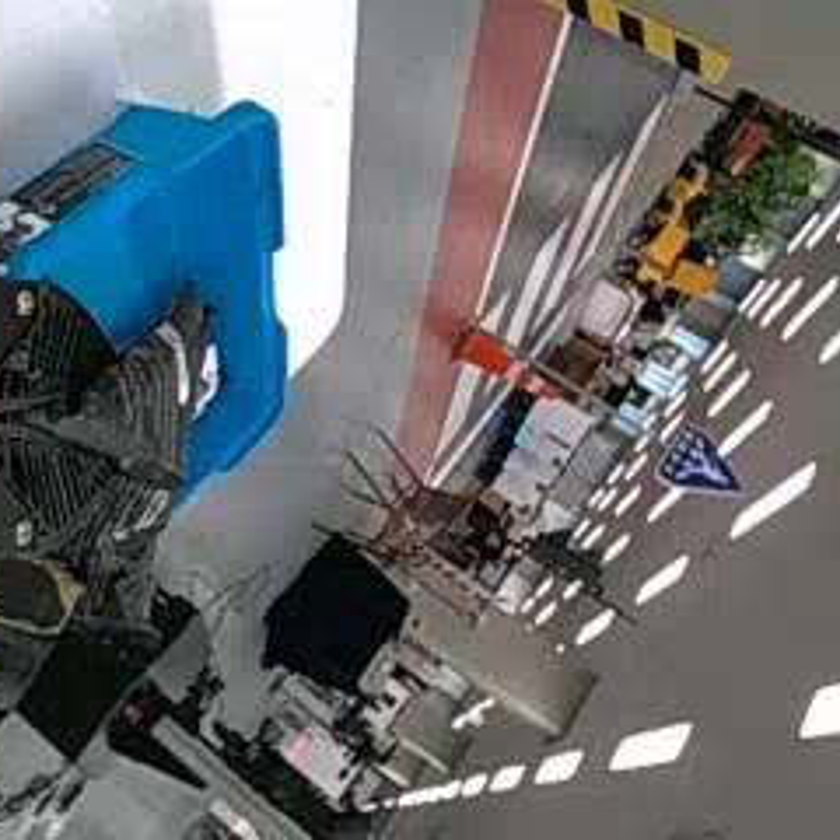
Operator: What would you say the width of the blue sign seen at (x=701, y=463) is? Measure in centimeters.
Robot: Close to 35.6 centimeters.
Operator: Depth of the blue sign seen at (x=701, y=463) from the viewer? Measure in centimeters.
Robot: 449.0 centimeters from the camera.
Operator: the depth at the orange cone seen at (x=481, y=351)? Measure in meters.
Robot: 5.006 meters.
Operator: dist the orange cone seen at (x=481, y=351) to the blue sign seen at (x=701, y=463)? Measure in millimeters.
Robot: I'd say 1510 millimeters.
